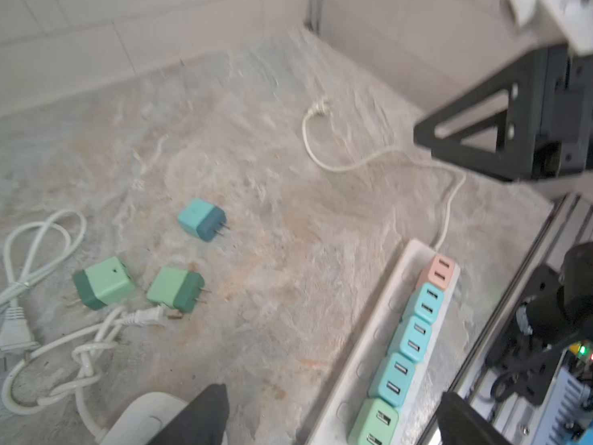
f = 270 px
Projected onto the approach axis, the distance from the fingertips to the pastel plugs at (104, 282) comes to 190 mm.
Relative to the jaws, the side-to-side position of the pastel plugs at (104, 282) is 250 mm left.
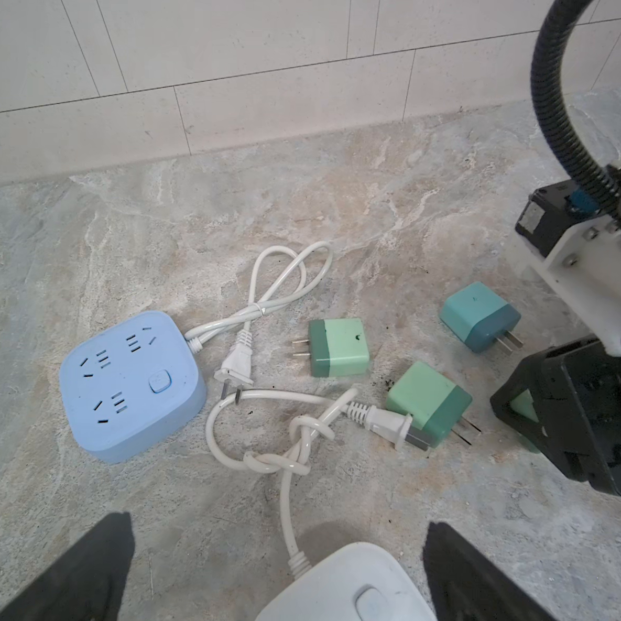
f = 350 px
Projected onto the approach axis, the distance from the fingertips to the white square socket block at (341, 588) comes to 49 mm.
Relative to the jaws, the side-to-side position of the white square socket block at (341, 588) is 36 mm right.
